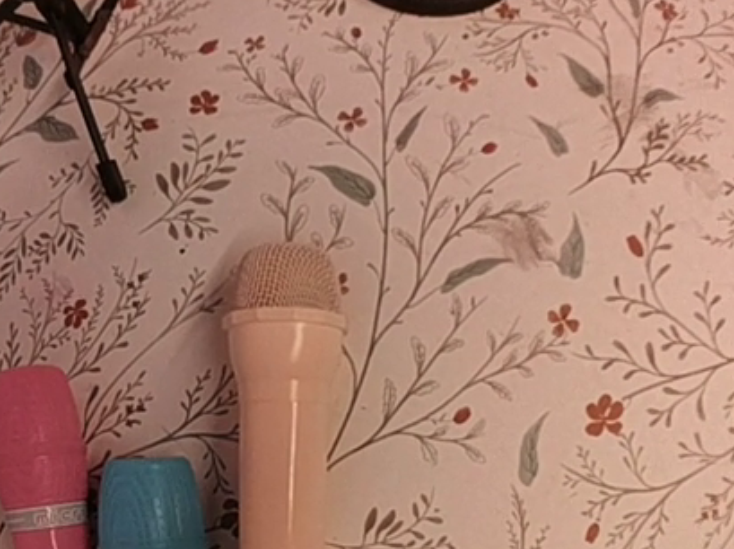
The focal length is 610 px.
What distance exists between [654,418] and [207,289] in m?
0.21

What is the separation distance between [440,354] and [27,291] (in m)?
0.21

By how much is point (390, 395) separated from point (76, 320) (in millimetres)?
155

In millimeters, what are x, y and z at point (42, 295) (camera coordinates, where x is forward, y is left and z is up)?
(278, 163, -8)

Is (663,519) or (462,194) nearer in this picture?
(663,519)

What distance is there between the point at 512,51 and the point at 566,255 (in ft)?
0.39

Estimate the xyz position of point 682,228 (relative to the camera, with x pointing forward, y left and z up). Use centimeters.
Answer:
(27.7, -15.6, 2.5)

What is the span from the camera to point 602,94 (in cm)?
30.2

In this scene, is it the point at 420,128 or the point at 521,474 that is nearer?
the point at 521,474

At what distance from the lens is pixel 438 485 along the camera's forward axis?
24.4 cm

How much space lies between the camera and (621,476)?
0.24 metres

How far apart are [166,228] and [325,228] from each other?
7.8 centimetres

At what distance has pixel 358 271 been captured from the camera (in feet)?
0.90

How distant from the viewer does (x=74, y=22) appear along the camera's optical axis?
11.59 inches

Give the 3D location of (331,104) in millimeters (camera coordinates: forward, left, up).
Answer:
(304, 17, 86)

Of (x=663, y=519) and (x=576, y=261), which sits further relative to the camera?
(x=576, y=261)

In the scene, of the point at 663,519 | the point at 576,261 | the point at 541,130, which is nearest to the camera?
the point at 663,519

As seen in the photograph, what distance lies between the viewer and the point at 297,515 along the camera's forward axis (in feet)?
0.70

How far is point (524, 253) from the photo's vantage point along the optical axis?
275mm

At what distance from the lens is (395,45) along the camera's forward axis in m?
0.32

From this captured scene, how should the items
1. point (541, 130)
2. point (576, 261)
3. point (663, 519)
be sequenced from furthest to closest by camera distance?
point (541, 130) → point (576, 261) → point (663, 519)

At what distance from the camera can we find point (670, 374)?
255 millimetres

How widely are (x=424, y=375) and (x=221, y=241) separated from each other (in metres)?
0.11
